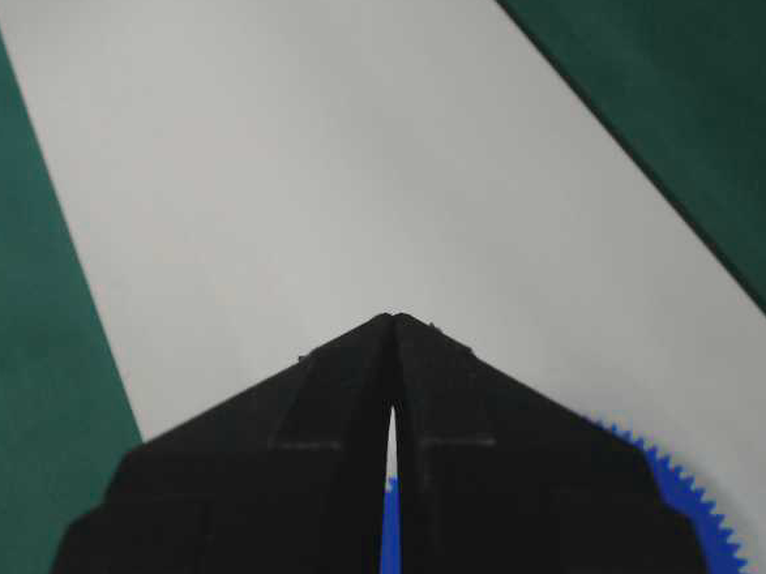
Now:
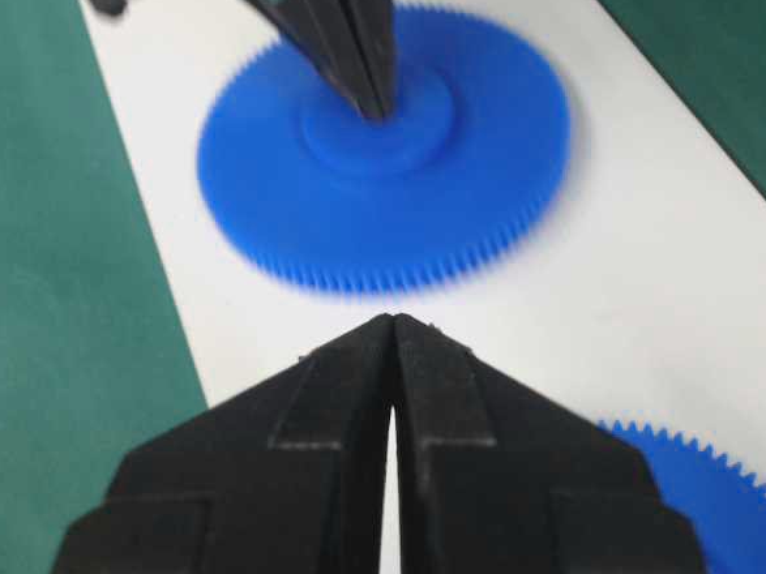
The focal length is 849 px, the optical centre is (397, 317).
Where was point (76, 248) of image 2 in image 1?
[23, 325]
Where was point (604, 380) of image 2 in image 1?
hidden
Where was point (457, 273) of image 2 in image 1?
hidden
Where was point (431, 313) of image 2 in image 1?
hidden
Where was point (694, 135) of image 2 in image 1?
[632, 182]
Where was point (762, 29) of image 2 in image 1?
[694, 68]
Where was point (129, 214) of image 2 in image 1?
[75, 287]
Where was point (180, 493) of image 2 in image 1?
on the gripper
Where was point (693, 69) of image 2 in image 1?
[628, 112]
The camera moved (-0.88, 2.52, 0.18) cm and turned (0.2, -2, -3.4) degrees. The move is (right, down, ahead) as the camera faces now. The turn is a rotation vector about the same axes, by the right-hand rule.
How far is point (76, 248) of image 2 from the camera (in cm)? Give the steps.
Same point in image 1: (23, 325)
Lens distortion: small
Corrected for the turn = (23, 325) rotated by (-0.2, 2, 3.4) degrees = (58, 307)
Shift in y = 307 - 248 = 59 px
Pixels from centre = 307 - 317 = -10 px
Depth = (focal length * move down - pixels from centre * move ahead) / shift = (849 * 2.52 - (-10) * 0.18) / 59 = (2139.48 - (-1.8)) / 59 = 2141.28 / 59 = 36.3 cm
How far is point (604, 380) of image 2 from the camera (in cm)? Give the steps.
Same point in image 1: hidden, so can't triangulate
Depth by eye: about 29.0 cm
